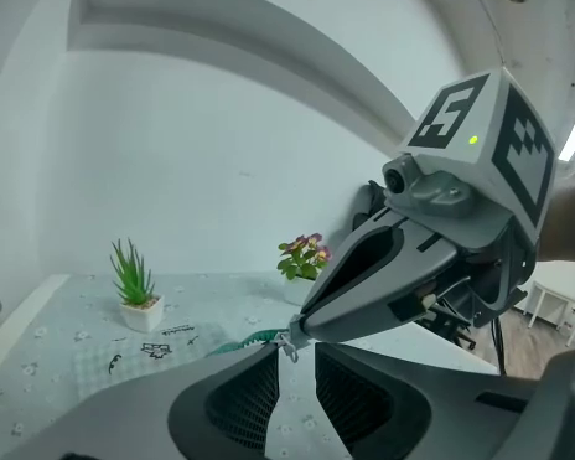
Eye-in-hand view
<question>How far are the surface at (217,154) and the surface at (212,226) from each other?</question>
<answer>7.8 inches</answer>
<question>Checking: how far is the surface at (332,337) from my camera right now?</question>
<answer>4.1 inches</answer>
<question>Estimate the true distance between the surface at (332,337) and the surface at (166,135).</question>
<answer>21.6 inches</answer>
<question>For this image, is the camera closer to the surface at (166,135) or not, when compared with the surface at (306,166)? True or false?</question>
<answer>true</answer>
